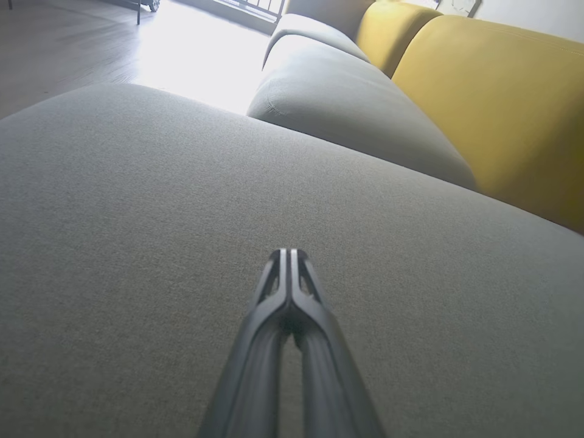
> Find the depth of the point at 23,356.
13.2 cm
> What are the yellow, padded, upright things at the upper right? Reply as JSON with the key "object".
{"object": "sofa back cushions"}
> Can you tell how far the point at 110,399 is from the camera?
13.3 cm
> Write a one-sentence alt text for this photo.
A metal gripper points across a grey seat towards more padded seating and a bright floor.
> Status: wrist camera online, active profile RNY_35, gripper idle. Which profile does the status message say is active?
The active profile is RNY_35.
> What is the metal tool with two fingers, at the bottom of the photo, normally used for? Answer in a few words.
gripping and picking up objects
